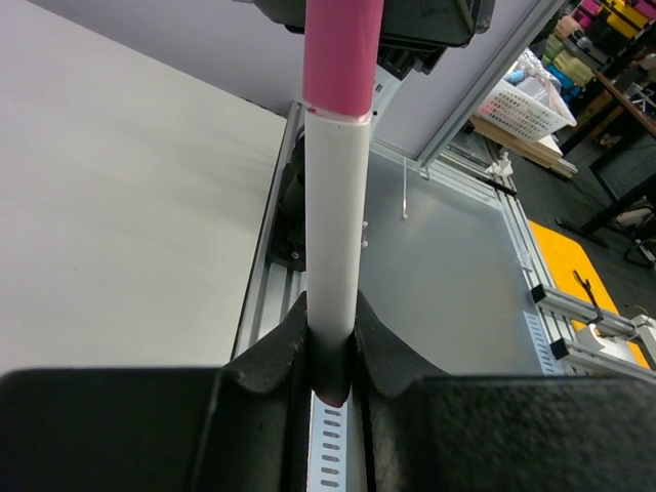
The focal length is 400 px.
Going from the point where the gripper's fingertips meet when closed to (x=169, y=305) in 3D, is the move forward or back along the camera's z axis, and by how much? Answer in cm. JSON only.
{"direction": "forward", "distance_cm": 26.0}

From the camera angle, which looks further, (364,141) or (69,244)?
(69,244)

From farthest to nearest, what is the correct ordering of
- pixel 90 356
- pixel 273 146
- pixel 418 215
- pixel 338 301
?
pixel 418 215 → pixel 273 146 → pixel 90 356 → pixel 338 301

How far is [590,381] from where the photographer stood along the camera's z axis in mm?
34

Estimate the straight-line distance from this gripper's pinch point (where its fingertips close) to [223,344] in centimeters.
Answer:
29.5

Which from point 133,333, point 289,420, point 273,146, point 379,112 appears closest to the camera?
point 289,420

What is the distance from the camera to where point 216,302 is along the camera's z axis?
1.430 feet

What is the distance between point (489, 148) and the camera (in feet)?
3.605

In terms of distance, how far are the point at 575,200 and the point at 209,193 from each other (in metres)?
3.995

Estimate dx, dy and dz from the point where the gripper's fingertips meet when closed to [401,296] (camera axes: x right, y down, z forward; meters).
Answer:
(0.098, 0.051, 0.429)

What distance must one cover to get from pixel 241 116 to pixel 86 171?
0.280 m

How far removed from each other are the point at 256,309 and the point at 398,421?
419mm

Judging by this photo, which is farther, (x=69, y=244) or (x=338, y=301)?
(x=69, y=244)

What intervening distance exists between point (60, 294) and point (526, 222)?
35.11 inches

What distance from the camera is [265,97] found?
771 mm

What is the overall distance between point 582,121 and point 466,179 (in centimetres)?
401.7

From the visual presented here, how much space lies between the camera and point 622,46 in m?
3.936

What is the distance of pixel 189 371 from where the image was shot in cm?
3.6

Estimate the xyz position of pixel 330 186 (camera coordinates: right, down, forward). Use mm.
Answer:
(-1, -12, 81)

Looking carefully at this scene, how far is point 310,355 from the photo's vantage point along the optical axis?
0.110 meters

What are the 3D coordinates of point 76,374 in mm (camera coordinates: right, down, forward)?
(-23, 11, 35)

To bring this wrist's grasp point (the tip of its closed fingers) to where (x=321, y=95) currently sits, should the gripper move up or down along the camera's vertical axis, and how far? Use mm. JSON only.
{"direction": "up", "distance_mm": 46}

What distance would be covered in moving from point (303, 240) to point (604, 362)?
0.551 meters

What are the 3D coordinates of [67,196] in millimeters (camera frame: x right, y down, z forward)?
(-289, -56, 431)

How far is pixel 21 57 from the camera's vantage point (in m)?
0.524

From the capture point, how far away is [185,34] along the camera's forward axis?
690mm

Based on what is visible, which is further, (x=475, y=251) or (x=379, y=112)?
(x=475, y=251)
